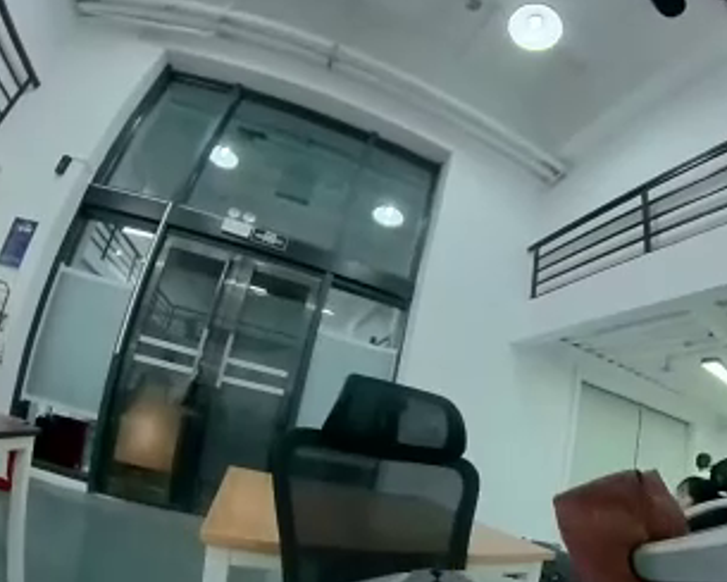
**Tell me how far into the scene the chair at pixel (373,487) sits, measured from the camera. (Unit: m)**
It's about 0.694 meters away.

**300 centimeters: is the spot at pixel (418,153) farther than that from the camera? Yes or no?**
Yes

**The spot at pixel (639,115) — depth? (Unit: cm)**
The spot at pixel (639,115) sits about 327.5 centimeters away.

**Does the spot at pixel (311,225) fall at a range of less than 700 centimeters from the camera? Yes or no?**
Yes

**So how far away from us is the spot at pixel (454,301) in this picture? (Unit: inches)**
Approximately 148.4 inches.

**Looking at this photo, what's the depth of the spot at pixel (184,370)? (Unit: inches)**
Roughly 121.7 inches.

